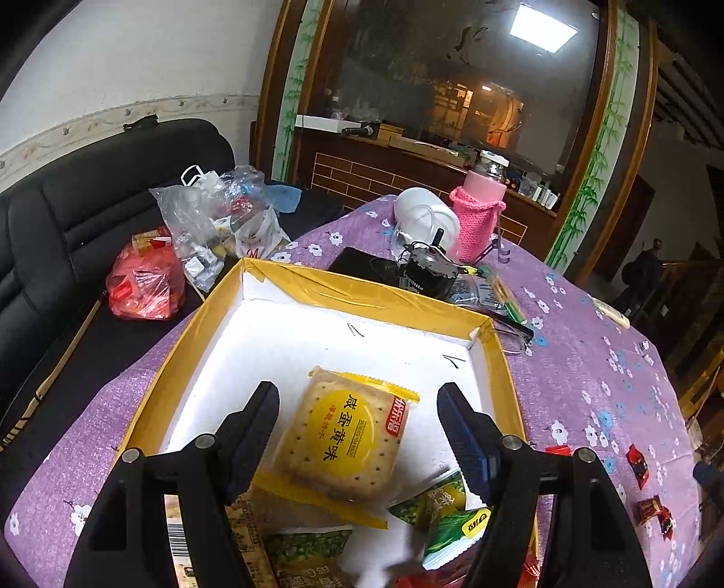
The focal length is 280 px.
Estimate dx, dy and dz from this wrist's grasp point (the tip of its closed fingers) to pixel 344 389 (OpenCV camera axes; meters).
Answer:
(-0.009, 0.016, 0.046)

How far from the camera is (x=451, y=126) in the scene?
1019 mm

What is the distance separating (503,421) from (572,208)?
1312mm

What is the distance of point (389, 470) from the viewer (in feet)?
0.470

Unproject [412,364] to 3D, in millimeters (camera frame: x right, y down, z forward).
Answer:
(46, 44, 230)

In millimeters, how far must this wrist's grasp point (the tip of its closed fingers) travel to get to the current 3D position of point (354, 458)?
51

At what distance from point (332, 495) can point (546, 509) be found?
0.175m

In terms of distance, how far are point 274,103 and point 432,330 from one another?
1479mm

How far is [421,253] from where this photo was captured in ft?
0.970

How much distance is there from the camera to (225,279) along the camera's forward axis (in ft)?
0.644

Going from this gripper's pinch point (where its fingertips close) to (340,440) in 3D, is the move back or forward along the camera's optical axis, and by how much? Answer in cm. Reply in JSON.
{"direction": "forward", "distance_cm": 2.1}

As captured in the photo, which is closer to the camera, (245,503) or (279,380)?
(245,503)

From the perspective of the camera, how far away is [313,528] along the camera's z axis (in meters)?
0.111

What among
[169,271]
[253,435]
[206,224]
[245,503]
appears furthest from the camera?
[206,224]

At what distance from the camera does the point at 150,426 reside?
0.116 m

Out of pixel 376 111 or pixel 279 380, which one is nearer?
pixel 279 380

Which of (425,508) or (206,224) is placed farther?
(206,224)

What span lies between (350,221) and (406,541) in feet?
1.257

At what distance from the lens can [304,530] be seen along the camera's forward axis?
10.9 cm

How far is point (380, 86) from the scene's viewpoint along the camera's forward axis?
39.68 inches

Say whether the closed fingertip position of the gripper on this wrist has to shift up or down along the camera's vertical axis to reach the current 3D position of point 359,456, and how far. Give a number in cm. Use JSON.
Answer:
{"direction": "down", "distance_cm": 4.9}

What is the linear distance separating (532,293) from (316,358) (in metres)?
0.388

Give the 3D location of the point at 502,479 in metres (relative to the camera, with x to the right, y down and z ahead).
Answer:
(0.042, 0.049, 0.062)

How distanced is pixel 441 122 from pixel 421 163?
1.060ft

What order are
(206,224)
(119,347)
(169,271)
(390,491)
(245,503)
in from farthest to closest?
(206,224)
(169,271)
(119,347)
(390,491)
(245,503)

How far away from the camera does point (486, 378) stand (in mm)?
216

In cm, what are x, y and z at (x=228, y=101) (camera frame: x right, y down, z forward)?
(-69.9, -114.4, 106.1)
